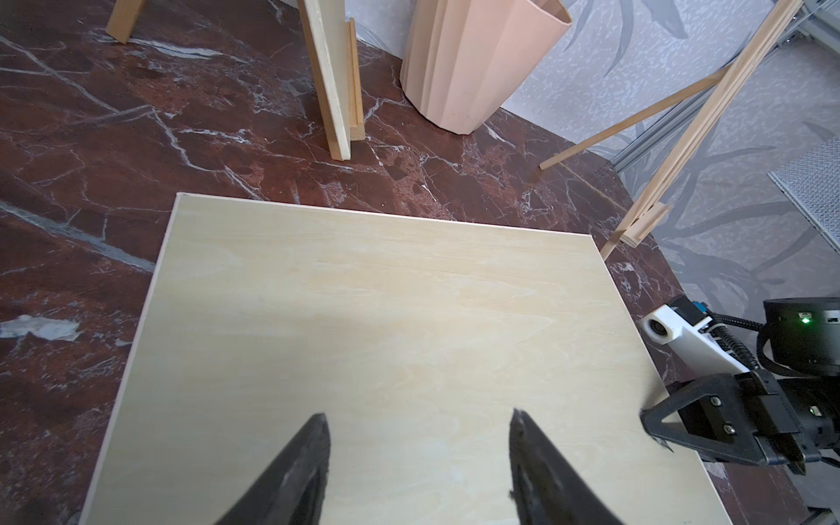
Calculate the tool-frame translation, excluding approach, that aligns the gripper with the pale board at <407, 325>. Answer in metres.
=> left 0.01, down 0.08
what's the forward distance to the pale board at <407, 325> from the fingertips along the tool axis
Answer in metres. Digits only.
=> 0.15
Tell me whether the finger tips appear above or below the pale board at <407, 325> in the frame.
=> Below
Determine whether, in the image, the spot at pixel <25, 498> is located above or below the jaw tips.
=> Below
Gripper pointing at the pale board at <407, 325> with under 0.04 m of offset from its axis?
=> No
